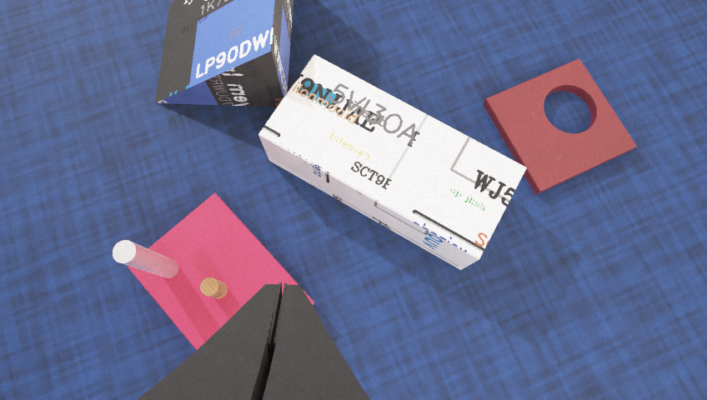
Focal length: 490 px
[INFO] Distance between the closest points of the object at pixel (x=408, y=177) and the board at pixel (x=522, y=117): 17 mm
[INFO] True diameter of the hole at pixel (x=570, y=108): 34 mm
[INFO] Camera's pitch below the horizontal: 74 degrees
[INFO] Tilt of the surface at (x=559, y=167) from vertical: 90 degrees
